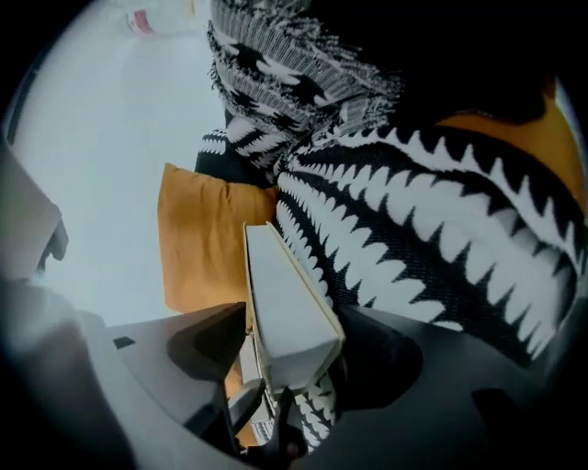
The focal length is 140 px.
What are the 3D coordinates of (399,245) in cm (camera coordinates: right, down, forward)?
(6.6, 0.5, 7.4)

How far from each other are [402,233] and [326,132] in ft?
0.468

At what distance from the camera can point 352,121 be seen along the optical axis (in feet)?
0.347

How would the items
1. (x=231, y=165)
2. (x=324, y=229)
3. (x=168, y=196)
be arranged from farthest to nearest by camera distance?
(x=231, y=165) > (x=168, y=196) > (x=324, y=229)

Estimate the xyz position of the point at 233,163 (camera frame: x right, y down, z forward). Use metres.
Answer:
(-0.179, -0.225, 0.375)

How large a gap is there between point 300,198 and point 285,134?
113 mm

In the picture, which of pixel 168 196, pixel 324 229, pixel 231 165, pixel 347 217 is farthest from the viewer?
pixel 231 165

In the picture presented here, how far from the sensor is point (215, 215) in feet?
0.974

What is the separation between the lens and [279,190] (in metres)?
0.308

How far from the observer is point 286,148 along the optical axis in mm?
260

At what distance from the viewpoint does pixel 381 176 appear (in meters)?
0.085

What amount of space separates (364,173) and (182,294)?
53.0cm

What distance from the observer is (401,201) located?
0.234 feet

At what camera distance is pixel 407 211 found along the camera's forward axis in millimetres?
68

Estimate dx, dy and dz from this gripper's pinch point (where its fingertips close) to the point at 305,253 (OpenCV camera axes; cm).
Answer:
(2.3, -3.3, 6.6)

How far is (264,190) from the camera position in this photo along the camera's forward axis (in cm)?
31.9

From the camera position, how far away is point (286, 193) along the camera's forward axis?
10.63 inches

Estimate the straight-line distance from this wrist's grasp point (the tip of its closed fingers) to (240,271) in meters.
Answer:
0.256

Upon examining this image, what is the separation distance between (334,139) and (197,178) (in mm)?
336

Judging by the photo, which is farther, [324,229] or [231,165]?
[231,165]

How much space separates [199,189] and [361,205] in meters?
0.350

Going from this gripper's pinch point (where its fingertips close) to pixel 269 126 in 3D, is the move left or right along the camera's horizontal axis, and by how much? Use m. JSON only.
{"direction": "left", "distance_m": 0.029}

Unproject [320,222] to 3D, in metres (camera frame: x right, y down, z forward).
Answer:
(0.029, -0.016, 0.146)

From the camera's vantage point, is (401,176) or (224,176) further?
(224,176)

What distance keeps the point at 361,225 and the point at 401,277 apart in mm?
48

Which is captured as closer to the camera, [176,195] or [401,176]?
[401,176]

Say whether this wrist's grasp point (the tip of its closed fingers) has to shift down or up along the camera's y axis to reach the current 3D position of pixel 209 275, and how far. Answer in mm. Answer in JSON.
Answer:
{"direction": "down", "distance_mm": 49}
